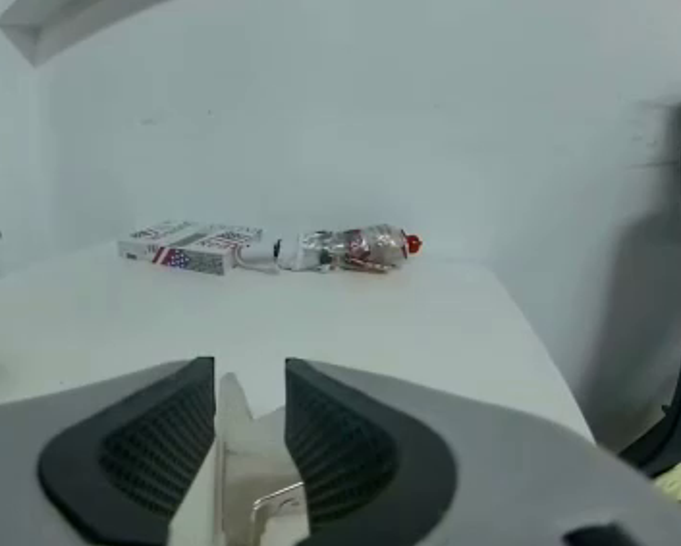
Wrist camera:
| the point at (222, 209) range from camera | 22.7 in |
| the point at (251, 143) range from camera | 20.2 in |
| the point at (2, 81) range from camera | 14.7 in |
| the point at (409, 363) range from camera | 11.7 in |
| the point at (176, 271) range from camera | 17.1 in |
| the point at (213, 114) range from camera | 19.6 in |
